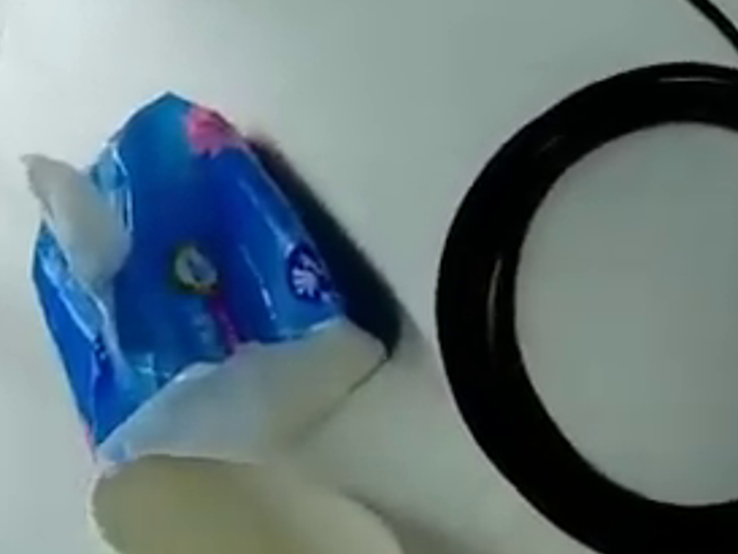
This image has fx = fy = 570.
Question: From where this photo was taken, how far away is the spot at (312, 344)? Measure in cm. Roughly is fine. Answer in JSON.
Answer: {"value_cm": 16}

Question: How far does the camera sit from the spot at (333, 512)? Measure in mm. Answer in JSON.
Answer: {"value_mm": 130}

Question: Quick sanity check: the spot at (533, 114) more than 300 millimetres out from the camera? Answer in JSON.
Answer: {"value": false}

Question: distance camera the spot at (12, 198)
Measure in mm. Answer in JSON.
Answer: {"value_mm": 406}

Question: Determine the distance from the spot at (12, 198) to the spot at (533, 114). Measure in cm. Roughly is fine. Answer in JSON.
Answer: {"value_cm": 41}

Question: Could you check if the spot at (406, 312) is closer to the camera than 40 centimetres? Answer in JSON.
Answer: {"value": true}

